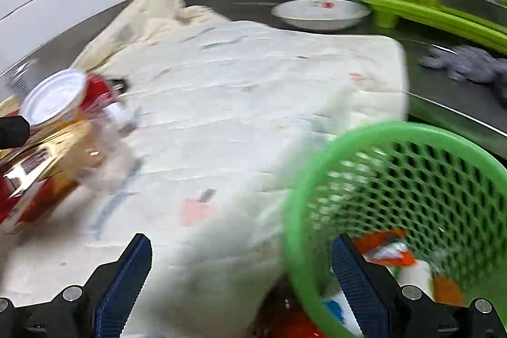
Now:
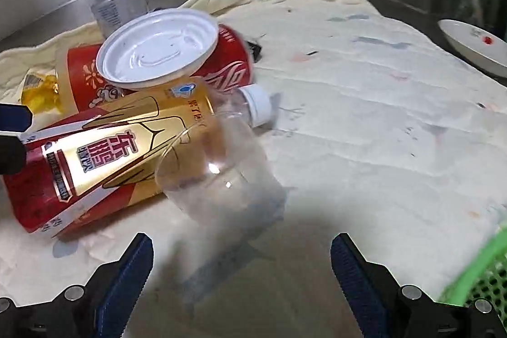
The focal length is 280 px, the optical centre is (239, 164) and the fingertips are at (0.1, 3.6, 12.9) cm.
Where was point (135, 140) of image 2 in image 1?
[49, 150]
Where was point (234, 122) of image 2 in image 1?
[98, 125]
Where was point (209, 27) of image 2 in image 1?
[81, 77]
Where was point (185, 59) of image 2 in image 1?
[68, 101]
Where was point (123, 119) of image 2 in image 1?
[40, 141]
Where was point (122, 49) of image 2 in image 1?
[33, 108]
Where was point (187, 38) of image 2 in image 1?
[68, 89]
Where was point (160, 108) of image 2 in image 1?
[59, 130]
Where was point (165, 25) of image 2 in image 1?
[55, 85]
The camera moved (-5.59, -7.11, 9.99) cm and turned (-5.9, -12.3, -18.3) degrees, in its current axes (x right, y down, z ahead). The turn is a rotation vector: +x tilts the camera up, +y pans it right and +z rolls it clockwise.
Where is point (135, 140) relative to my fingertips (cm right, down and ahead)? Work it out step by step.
In image 1: (49, 150)
Lens distortion: too large to triangulate
Depth ~ 14.6 cm
Right of the camera ~ -5.7 cm
Down from the camera ~ -1.3 cm
Offset = (right, down, depth) - fingertips = (-5.7, -1.3, 14.6) - (0.1, 3.6, 12.9) = (-5.8, -4.9, 1.7) cm
If I closed now, would that point be between the fingertips? no
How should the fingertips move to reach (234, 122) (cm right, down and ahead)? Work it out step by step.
In image 1: (98, 125)
Lens distortion: too large to triangulate
Depth ~ 15.4 cm
Right of the camera = (x - centre x) * depth / focal length = (234 - 239) * 15.4 / 280 = -0.3 cm
Down from the camera = (y - centre y) * depth / focal length = (122 - 164) * 15.4 / 280 = -2.3 cm
Offset = (right, down, depth) - fingertips = (-0.3, -2.3, 15.4) - (0.1, 3.6, 12.9) = (-0.4, -5.9, 2.5) cm
If I closed now, would that point be between the fingertips? no
